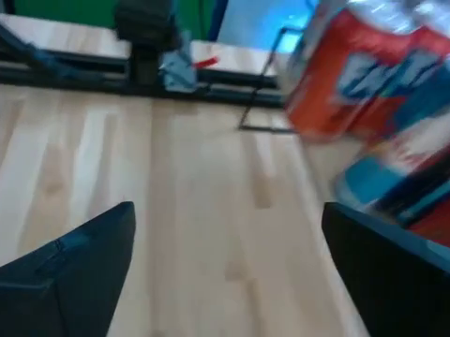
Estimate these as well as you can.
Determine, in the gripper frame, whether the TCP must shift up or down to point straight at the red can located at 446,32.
up
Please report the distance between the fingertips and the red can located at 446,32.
~24.8 cm
